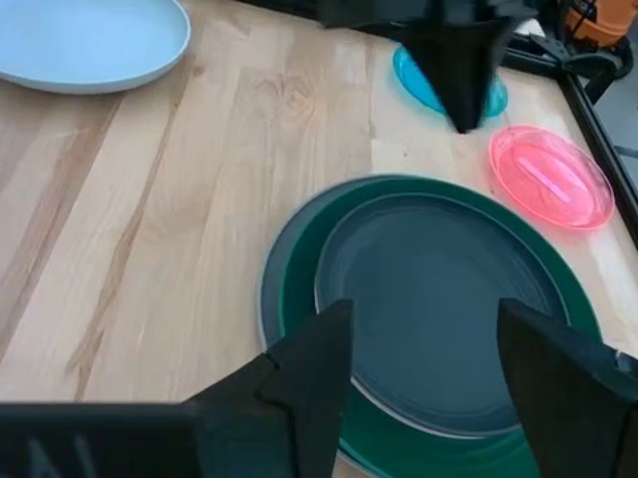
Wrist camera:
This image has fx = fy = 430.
If the gripper stays where it is, which is farther from its fingertips, the green plate near <399, 452> or the salmon-pink plate near <553, 179>?
Answer: the salmon-pink plate
The black plate near <425, 263> left or right of gripper?
Answer: right
On the screen, to get to the black plate near <425, 263>, which vertical direction does the green plate near <399, 452> need to take?
Answer: up
Against the salmon-pink plate near <553, 179> as a reference, what is the depth of the black plate near <425, 263> relative to the camera? Answer farther or closer.
Answer: closer
